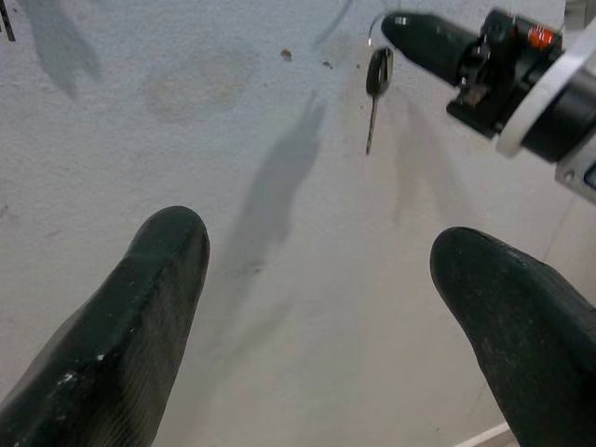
- how far the point at 486,258 from the hanging key at 375,88
- 9.7 in
- The point at 150,107 closer than 8.1 in to the lens? Write 1 for yes and 0 for no.
- 0
- How far would I have to move to get from the point at 47,115 to the point at 99,378 in a straight line?
- 9.5 in
- From the camera's point of view, is the hanging key at 375,88 or the point at 47,115 farther away?
- the hanging key at 375,88
- When you look at this photo, can you tell me which of the two, the point at 19,280 or the point at 99,378, is positioned farther away from the camera that took it?
- the point at 19,280
- How far do you reckon the point at 119,81 is from the point at 323,292?
- 11.0 in
